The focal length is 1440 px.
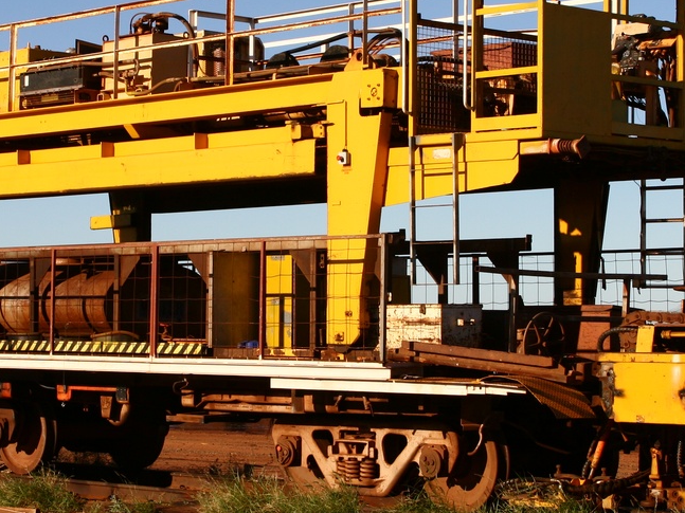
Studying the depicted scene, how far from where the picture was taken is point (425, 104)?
13.6 m

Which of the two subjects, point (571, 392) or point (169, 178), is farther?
point (169, 178)

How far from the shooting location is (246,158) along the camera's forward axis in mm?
14660

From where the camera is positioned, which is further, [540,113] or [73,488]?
[73,488]

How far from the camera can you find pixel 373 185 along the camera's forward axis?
13.6 m

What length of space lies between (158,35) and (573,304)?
5.98 m

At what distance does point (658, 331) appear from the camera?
38.8 ft

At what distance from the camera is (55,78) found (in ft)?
55.7

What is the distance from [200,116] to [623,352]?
5.45m

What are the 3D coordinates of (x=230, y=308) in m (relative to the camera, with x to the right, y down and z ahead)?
(-1.12, 0.52, 14.39)

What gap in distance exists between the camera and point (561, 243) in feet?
47.5

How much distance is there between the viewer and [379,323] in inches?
489

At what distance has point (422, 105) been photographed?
44.5 ft

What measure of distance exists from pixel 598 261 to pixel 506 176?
6.98 feet

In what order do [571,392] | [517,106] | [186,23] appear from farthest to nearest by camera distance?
[186,23] > [517,106] > [571,392]

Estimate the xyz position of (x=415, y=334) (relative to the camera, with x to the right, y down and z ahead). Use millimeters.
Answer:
(627, 672, 12456)

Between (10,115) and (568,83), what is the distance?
725 cm

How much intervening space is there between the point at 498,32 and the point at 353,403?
4096 mm

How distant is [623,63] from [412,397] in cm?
393

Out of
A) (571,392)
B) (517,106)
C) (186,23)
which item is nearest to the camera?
(571,392)

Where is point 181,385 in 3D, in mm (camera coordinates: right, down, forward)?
(-1593, 1276, 14236)

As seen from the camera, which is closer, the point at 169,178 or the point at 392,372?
the point at 392,372

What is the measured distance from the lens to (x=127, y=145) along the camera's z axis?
1582 cm
